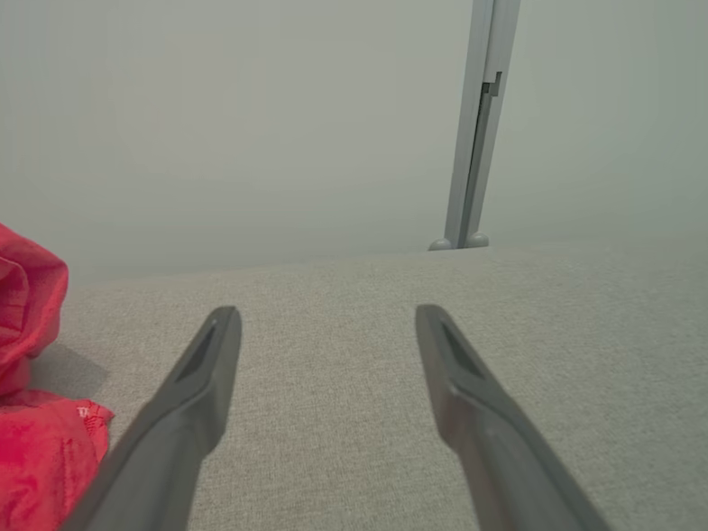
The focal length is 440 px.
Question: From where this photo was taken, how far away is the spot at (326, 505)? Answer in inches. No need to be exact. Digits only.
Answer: 8

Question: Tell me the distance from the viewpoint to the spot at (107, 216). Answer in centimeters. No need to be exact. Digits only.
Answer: 65

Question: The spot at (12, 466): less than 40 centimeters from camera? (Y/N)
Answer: Y

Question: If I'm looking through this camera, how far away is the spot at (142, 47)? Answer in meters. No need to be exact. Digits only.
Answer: 0.56

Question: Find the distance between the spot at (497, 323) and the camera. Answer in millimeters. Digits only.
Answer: 334

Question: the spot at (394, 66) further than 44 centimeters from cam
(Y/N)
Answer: Y

